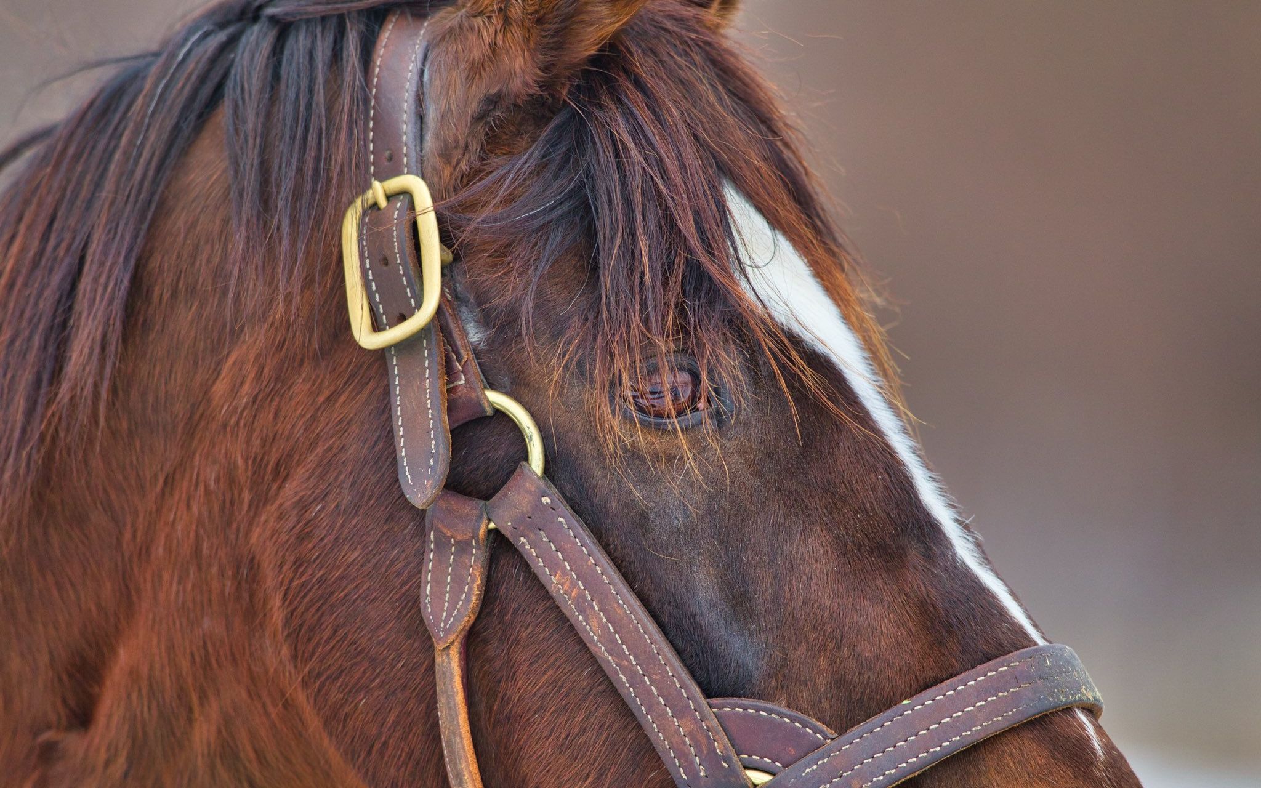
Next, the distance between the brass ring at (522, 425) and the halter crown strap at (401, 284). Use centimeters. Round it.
7
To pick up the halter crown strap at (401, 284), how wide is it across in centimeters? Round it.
3
